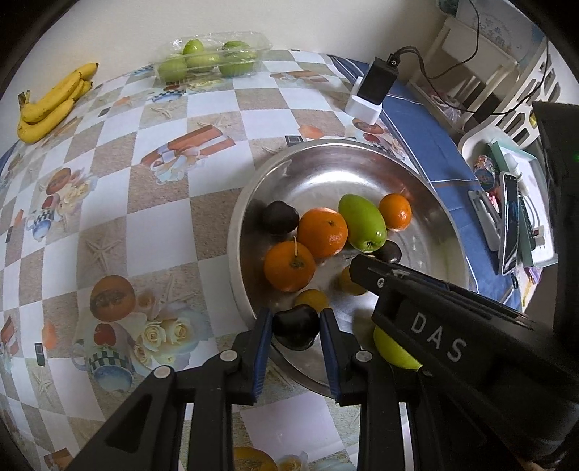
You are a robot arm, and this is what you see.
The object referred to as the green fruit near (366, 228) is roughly 0.051 metres long.
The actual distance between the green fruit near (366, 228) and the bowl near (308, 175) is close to 0.076 metres.
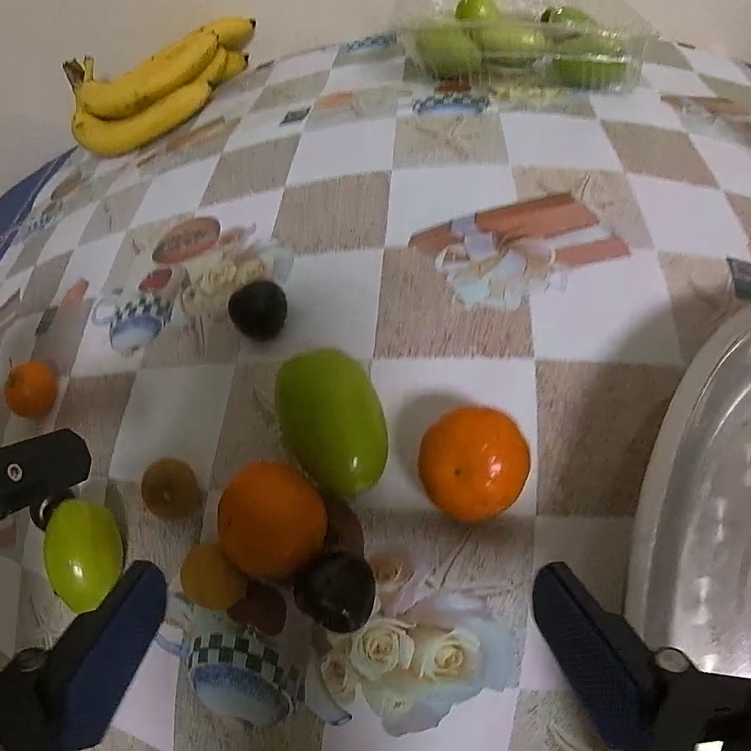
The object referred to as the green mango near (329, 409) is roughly 0.051 metres long.
